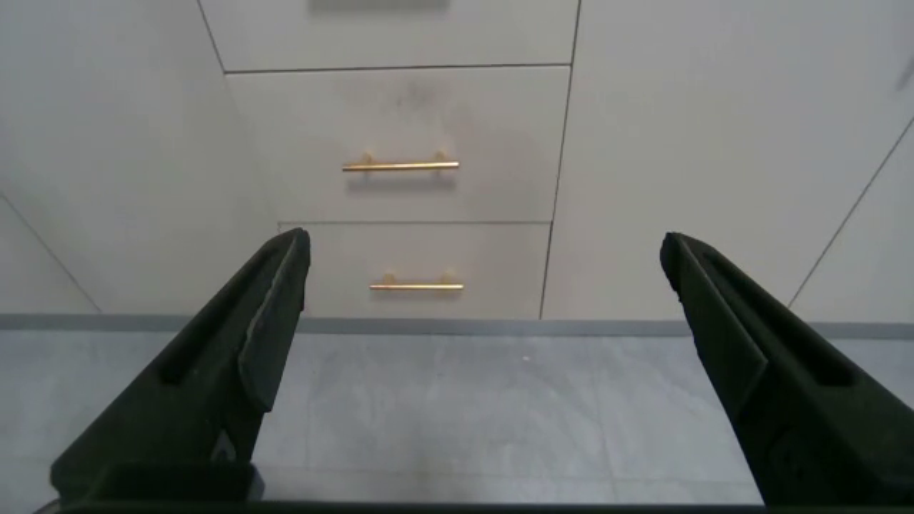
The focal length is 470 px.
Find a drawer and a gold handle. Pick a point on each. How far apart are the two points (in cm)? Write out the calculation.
Drawer: at (480, 114), depth ≈ 54.8 cm
Gold handle: at (366, 164), depth ≈ 59.2 cm
Difference across the image ≈ 15.0 cm
Depth difference = 59.2 − 54.8 = 4.4 cm
Straight-line distance = √(difference across the image² + depth difference²) = √(15.0² + 4.4²) = 15.6 cm
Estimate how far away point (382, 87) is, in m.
0.534
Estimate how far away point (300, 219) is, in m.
0.671
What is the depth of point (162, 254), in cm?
74.7
